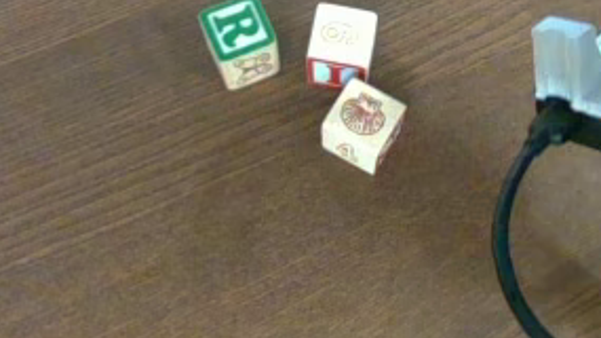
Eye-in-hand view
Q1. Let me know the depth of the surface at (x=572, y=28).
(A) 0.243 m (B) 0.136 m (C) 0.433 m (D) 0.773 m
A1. A

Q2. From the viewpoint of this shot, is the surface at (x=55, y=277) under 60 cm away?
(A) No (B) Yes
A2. B

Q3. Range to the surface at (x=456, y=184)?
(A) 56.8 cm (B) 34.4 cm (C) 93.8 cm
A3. B

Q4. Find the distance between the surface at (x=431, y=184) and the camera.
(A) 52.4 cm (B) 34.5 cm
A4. B

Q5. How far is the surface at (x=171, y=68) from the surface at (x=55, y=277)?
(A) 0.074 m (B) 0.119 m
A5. B

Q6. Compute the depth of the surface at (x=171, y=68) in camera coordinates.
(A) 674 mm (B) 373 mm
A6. B

